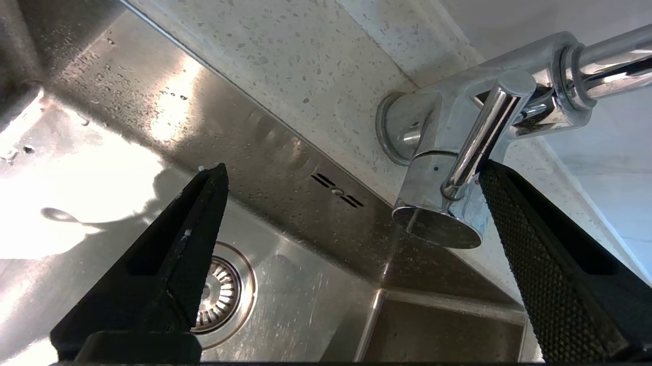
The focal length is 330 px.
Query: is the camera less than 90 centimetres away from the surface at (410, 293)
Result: Yes.
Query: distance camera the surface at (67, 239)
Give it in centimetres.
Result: 31.2
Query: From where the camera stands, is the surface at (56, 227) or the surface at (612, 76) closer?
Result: surface at (612, 76)
